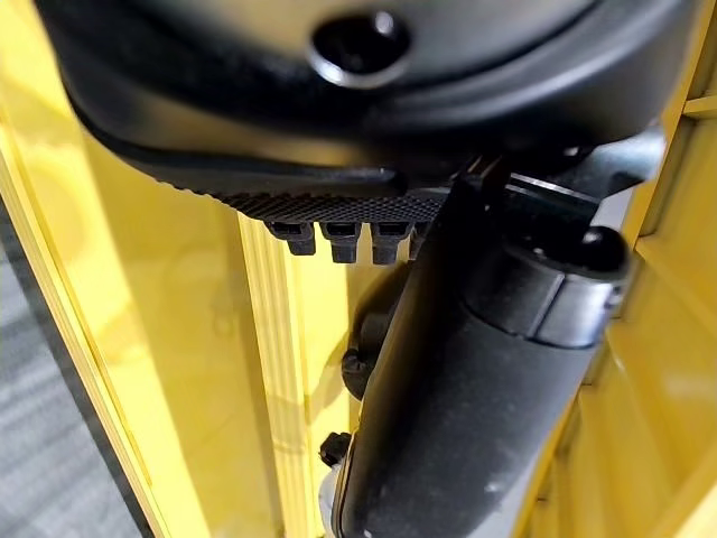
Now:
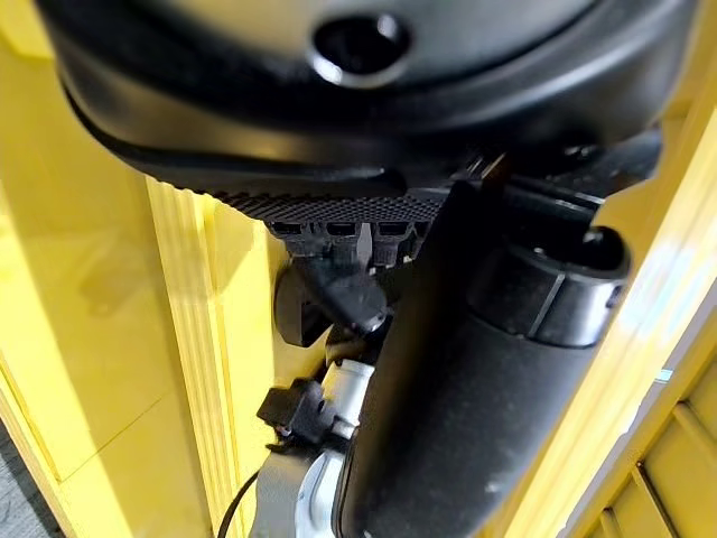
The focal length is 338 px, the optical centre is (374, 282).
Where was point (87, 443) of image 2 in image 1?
[176, 450]
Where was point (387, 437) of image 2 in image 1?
on the gripper
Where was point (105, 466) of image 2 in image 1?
[191, 472]
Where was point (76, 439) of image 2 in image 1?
[167, 447]
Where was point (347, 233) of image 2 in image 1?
on the gripper
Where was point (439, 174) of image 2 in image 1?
on the gripper
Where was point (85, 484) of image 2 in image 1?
[174, 489]
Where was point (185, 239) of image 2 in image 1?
[271, 270]
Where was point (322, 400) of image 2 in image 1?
hidden
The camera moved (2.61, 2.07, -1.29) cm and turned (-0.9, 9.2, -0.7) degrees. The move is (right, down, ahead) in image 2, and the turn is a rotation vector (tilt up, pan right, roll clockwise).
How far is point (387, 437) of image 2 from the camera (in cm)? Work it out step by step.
In image 1: it moves with the camera, so can't triangulate
Depth by eye ≈ 7.0 cm
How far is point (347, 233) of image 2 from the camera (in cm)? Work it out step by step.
In image 1: it moves with the camera, so can't triangulate
Depth by eye ≈ 12.8 cm
